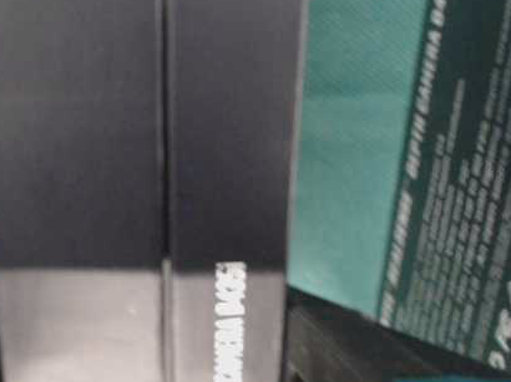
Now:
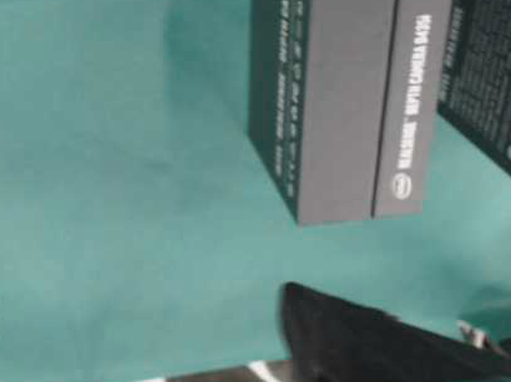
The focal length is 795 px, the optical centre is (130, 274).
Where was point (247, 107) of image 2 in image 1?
hidden
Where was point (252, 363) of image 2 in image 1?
out of view
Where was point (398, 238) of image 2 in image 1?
out of view
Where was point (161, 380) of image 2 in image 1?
out of view
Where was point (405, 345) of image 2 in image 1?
on the gripper
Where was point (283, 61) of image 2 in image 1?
hidden
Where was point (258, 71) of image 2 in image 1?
hidden
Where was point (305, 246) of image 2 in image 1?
out of view
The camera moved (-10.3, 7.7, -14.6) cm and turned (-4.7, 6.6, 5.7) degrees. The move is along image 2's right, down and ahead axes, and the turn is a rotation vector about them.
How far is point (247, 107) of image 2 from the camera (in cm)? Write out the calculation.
Same point in image 1: hidden, so can't triangulate
Depth ≈ 38.8 cm
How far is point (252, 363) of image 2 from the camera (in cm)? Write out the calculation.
Same point in image 1: out of view, so can't triangulate
Depth ≈ 47.7 cm
